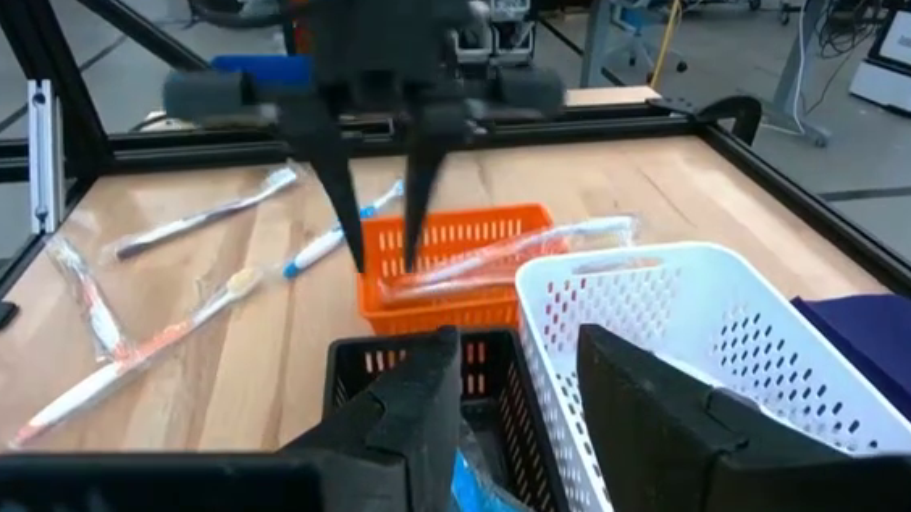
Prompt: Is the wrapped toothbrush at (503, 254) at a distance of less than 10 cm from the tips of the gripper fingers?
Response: No.

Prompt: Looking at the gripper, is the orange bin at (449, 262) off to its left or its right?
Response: Left.

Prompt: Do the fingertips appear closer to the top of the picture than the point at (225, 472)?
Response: Yes.

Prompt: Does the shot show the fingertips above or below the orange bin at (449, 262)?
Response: Below.

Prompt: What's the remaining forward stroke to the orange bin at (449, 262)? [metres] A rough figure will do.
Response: 0.27 m.

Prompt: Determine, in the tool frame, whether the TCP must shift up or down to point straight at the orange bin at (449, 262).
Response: Down.

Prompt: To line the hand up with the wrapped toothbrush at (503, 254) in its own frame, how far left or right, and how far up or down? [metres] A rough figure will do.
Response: 0.01 m right and 0.07 m down.

